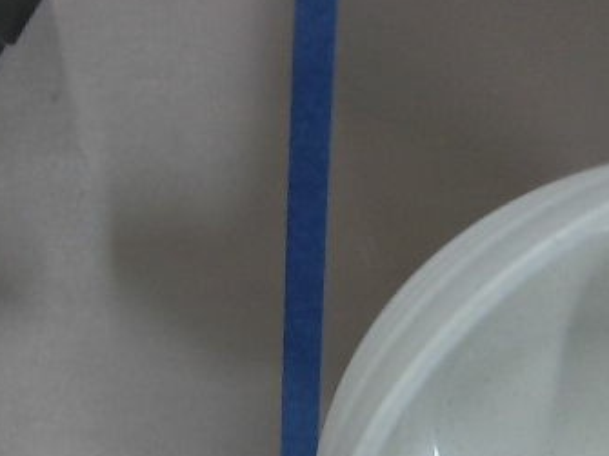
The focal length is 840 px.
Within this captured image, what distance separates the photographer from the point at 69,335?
0.210 m

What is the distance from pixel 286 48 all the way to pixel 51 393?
4.15 inches

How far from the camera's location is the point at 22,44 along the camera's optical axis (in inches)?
7.69

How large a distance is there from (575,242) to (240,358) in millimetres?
87

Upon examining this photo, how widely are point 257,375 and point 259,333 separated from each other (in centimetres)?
1.1

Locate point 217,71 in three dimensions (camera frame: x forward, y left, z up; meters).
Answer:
(0.200, 0.021, 0.037)

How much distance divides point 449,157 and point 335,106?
31 millimetres

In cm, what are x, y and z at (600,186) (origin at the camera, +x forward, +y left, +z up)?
(17.8, -6.0, 0.8)

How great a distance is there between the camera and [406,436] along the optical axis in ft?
0.665

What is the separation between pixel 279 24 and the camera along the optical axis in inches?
7.87

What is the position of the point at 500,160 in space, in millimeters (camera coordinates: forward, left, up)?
(212, -48, 16)

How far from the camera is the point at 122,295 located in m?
0.209

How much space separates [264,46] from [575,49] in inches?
2.92

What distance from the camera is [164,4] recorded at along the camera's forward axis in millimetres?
196

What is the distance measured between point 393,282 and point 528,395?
42 mm

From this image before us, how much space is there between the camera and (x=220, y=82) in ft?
0.660

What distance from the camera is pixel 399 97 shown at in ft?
0.676

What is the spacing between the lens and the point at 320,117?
20.5cm
